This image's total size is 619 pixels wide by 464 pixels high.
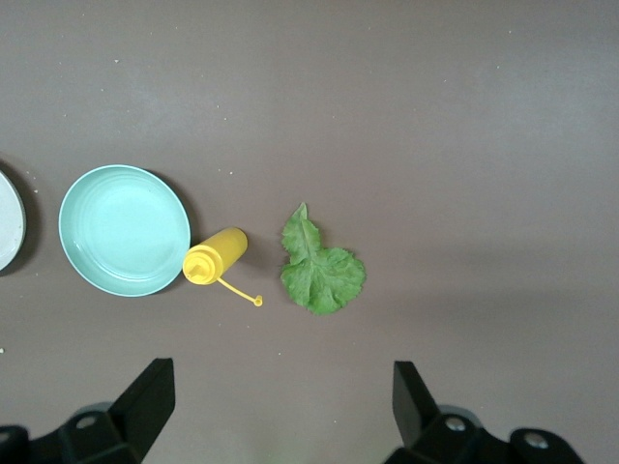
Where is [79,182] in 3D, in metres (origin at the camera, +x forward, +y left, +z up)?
(0.535, 0.335, 0.074)

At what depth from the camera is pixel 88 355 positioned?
61.8 centimetres

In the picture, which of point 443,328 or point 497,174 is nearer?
point 497,174

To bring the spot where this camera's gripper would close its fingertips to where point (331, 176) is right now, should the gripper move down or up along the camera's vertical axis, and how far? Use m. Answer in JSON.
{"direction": "up", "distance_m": 0.142}

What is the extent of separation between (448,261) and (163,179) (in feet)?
1.448

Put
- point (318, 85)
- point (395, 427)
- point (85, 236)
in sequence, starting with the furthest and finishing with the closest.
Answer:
point (395, 427) → point (85, 236) → point (318, 85)

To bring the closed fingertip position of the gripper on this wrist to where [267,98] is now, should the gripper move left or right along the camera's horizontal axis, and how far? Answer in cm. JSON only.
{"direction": "left", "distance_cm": 5.2}

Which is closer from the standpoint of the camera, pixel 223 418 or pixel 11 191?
pixel 11 191

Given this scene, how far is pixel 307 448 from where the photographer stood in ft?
2.078

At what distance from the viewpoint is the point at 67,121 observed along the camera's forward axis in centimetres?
54.6

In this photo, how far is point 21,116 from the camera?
0.547 metres

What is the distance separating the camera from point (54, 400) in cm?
63.8

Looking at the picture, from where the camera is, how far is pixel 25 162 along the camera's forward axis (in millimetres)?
561

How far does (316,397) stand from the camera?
0.613 meters

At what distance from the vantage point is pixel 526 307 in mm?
567

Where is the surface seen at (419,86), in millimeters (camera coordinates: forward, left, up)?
(513, -148, 203)

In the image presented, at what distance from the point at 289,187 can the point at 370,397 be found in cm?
36.5

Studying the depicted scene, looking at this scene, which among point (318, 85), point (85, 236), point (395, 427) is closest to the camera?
point (318, 85)

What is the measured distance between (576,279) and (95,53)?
2.543 feet

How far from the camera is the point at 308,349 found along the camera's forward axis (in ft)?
1.961

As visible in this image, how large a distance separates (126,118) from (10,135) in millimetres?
182

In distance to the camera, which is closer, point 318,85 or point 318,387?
point 318,85

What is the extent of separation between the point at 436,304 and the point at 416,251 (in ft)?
0.298

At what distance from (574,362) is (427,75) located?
1.616 ft

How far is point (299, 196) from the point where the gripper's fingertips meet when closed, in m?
0.404

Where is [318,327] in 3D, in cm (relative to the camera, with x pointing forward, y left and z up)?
(58.9, -1.1, -14.7)

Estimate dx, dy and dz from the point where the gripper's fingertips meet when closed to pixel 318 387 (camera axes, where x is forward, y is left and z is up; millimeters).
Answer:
(446, -22, -191)
